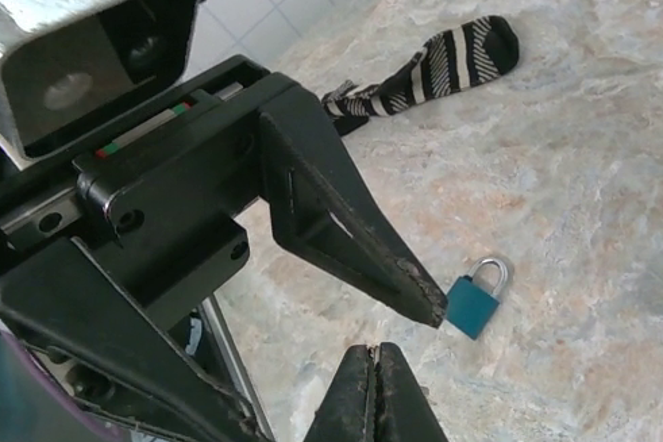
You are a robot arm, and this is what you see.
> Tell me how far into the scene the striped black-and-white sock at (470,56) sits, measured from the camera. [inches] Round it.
21 in
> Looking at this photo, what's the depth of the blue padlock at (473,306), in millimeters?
396 mm
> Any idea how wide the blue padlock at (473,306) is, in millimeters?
36 mm
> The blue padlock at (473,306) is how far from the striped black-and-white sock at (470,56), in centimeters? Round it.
25 cm
